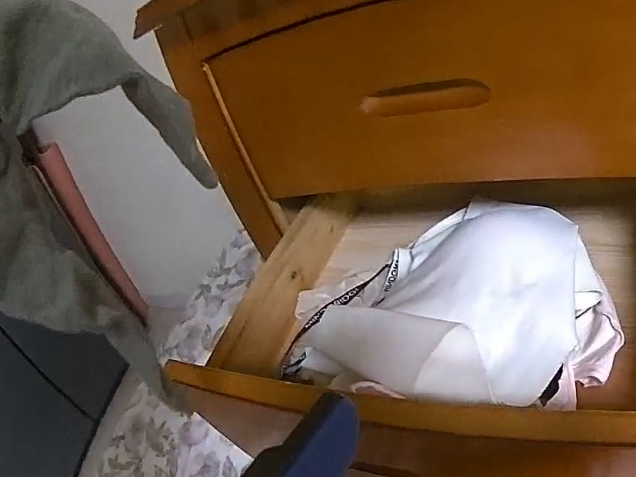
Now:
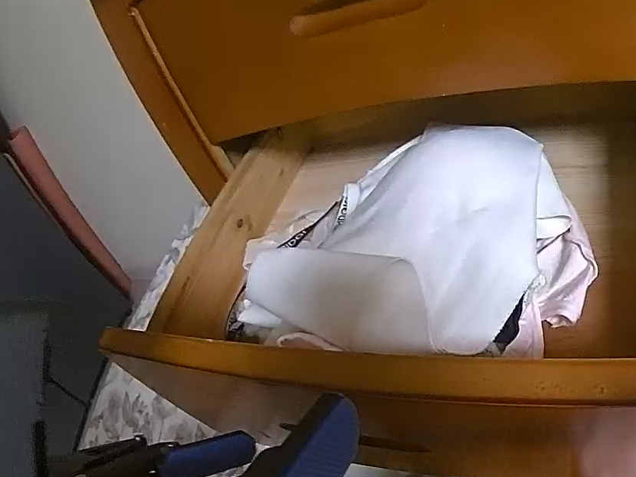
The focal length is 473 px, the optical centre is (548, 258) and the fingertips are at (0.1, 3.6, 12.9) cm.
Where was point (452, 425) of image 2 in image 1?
[489, 464]
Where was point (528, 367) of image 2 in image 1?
[562, 416]
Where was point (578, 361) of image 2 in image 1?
[605, 412]
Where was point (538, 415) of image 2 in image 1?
[565, 454]
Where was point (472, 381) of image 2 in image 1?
[511, 425]
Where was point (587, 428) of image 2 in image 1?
[608, 467]
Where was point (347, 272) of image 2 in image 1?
[410, 332]
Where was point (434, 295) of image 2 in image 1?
[491, 357]
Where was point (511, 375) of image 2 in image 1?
[545, 422]
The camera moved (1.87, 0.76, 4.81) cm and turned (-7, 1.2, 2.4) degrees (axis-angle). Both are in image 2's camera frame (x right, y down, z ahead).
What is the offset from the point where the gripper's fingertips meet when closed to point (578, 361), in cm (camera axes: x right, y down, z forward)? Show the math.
Match in image 1: (605, 412)
Lens distortion: too large to triangulate
Depth ~ 16.6 cm
Right of the camera = (x - centre x) * depth / focal length = (578 - 548) * 16.6 / 473 = 1.1 cm
Down from the camera = (y - centre y) * depth / focal length = (361 - 258) * 16.6 / 473 = 3.6 cm
From the fingertips = (right, down, depth) - fingertips = (1.1, 3.6, 16.6) - (0.1, 3.6, 12.9) = (1.0, 0.0, 3.7) cm
Would the fingertips close on that exact spot? no
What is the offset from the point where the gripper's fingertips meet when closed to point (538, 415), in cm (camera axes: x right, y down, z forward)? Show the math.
Match in image 1: (565, 454)
Lens distortion: too large to triangulate
Depth ~ 16.8 cm
Right of the camera ~ -0.4 cm
Down from the camera ~ 5.8 cm
From the fingertips = (right, down, depth) - fingertips = (-0.4, 5.8, 16.8) - (0.1, 3.6, 12.9) = (-0.5, 2.2, 3.9) cm
Would the fingertips close on that exact spot? no
